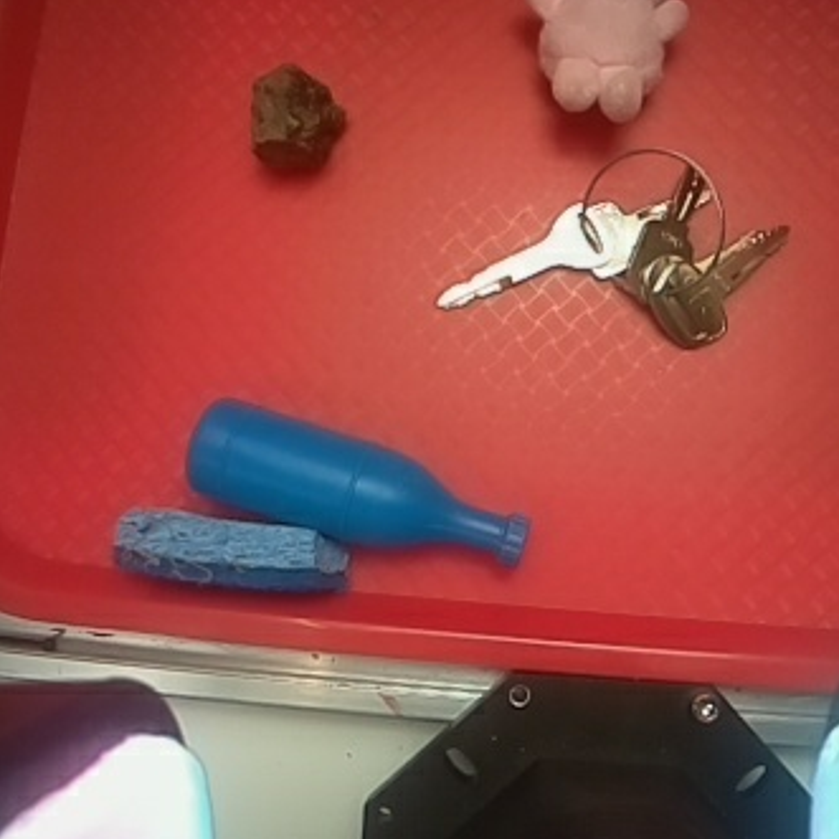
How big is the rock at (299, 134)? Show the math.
Physical size ≈ 3.8 cm
Endpoints: (299, 67), (299, 176)
Size in the image = 176 − 67 = 109 px
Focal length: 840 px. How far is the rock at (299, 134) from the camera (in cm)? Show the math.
Depth = focal length × physical size / size in the image = 840 × 3.8 / 109 = 29.3 cm
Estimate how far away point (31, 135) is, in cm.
31.3
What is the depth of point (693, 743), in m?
0.266
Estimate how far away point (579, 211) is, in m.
0.299
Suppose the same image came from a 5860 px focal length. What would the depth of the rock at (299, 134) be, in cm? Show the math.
Depth = focal length × physical size / size in the image = 5860 × 3.8 / 109 = 204.3 cm
